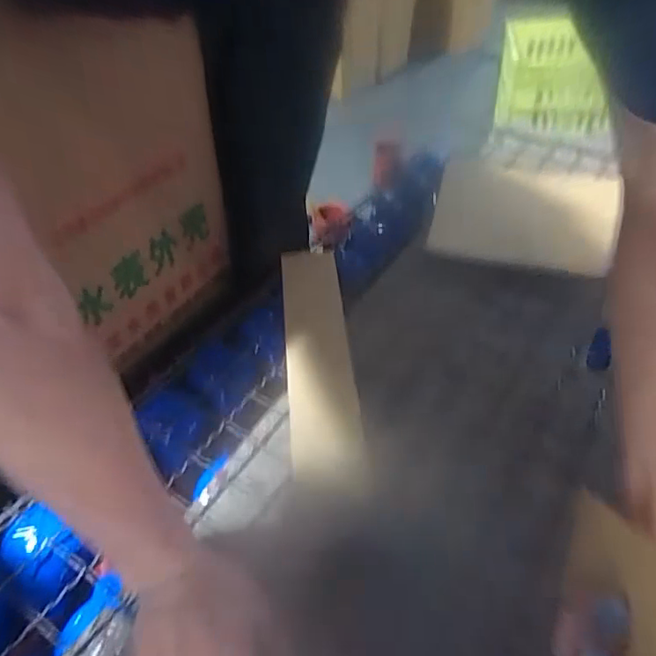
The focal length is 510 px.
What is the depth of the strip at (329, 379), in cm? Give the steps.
Opposite edges: (317, 252), (329, 482)
Actual size ≈ 26.2 cm
Size in the image = √((329 - 317)² + (482 - 252)²) = 230 px
Depth = focal length × actual size / size in the image = 510 × 26.2 / 230 = 58.1 cm
